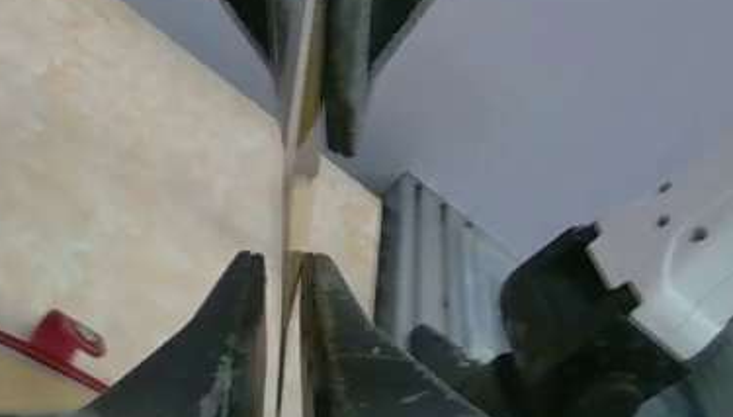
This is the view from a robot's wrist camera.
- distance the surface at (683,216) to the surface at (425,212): 34.2 centimetres
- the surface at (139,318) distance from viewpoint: 40.9 centimetres
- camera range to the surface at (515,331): 45.2 centimetres
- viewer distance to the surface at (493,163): 76.5 centimetres
